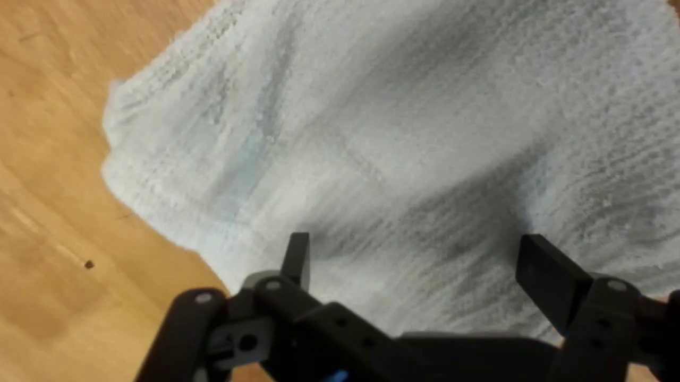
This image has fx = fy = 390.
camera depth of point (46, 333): 0.23 m
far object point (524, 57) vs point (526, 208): point (526, 208)
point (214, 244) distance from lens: 0.19 m
